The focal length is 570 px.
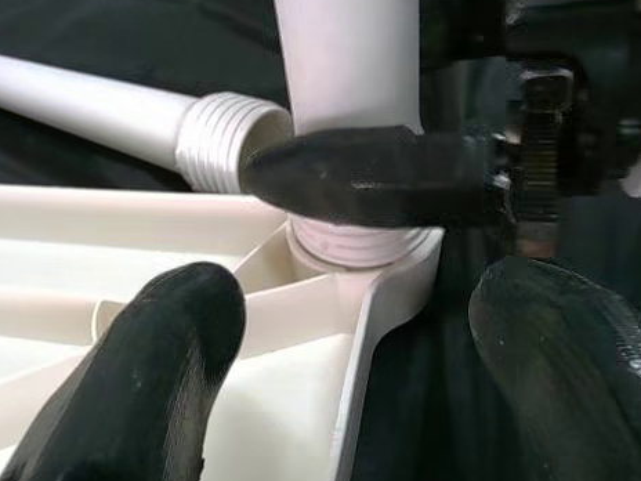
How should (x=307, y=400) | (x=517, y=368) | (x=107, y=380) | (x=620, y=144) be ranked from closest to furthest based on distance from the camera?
(x=107, y=380)
(x=517, y=368)
(x=620, y=144)
(x=307, y=400)

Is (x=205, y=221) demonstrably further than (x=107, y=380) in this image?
Yes

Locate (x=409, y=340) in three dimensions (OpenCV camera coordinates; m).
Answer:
(0.034, 0.038, 0.214)

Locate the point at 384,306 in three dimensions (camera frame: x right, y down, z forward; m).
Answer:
(0.022, 0.023, 0.196)

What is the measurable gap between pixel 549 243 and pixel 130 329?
115mm

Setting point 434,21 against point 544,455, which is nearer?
point 544,455

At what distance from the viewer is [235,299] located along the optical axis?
0.324 ft

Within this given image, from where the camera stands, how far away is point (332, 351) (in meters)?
0.19

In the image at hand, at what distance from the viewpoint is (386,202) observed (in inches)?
5.80

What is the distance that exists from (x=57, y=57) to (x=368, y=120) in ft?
1.04

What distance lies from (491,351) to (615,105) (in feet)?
0.24

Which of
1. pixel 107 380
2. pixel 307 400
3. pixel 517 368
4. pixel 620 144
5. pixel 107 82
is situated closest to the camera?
pixel 107 380

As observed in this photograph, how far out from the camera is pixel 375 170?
14.6cm

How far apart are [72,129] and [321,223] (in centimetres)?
19.7

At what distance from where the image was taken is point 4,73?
333mm

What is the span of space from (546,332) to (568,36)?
0.08 m

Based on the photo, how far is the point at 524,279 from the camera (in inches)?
3.42

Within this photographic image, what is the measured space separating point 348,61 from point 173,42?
0.918 ft

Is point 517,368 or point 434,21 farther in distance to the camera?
point 434,21

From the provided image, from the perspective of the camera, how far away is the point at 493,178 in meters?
0.14

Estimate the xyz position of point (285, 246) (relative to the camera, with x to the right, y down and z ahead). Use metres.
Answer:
(-0.013, 0.002, 0.206)

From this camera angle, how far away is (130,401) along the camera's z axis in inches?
2.40

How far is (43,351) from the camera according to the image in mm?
204
